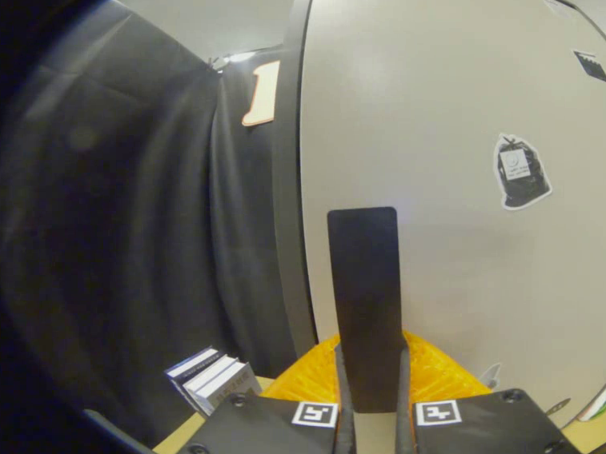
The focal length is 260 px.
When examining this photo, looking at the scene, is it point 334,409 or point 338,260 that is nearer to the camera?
point 334,409

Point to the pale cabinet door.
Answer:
(468, 130)

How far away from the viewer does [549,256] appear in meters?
0.104

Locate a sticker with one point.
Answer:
[521,173]

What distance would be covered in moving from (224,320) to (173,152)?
61.4 cm

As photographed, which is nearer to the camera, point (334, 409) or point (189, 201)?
point (334, 409)

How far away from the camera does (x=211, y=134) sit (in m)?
0.855

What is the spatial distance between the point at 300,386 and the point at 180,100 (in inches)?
36.91

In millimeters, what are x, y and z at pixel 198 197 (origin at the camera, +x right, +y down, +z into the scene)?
(-343, -106, 794)

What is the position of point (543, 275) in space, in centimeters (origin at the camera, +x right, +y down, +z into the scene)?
(14.0, 3.5, 10.5)

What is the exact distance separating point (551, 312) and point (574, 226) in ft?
0.223

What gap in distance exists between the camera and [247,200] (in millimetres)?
771

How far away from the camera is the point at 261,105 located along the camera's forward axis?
0.767 metres

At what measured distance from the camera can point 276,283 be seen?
0.726 metres

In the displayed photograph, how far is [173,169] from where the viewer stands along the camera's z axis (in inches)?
28.33

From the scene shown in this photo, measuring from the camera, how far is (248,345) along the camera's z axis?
754 millimetres

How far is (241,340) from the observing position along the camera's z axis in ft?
2.514

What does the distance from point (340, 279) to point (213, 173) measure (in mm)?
808

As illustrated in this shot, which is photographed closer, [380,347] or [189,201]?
[380,347]

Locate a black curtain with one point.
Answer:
(124, 249)

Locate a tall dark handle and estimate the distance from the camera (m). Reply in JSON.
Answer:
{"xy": [367, 305], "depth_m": 0.106}
